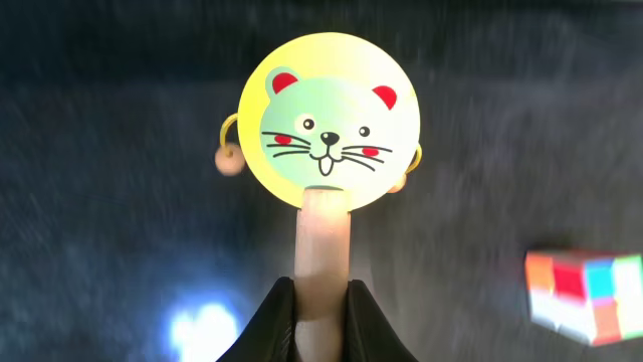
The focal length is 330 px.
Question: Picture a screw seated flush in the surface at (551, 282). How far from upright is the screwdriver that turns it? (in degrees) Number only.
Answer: 87

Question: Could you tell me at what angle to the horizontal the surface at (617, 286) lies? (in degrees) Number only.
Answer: 2

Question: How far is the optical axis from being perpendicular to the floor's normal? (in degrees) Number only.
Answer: 77

